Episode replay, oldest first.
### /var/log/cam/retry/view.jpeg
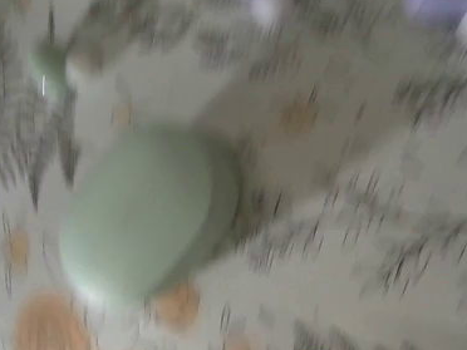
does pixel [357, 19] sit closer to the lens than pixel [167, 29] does yep
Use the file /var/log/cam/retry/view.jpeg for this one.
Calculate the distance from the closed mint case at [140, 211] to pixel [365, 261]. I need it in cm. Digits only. 6.3
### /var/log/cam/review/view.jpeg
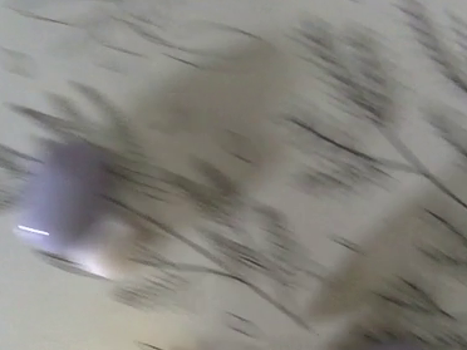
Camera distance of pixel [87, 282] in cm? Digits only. 10.1
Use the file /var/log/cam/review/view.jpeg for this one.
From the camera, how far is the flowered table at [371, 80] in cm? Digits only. 9.9
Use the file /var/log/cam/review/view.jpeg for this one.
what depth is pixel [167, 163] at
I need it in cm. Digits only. 9.9
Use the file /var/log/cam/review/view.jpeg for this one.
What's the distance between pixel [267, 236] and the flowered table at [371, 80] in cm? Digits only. 3.7
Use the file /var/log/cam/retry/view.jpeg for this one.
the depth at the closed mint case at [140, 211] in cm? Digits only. 13.2
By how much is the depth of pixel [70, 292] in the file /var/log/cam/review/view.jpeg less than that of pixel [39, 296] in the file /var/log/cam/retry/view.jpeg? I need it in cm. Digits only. 8.0
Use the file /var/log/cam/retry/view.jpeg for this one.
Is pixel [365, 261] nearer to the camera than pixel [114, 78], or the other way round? pixel [365, 261]
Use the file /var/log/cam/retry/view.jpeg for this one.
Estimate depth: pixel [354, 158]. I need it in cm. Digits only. 13.7
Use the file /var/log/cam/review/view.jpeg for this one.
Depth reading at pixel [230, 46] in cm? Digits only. 9.8
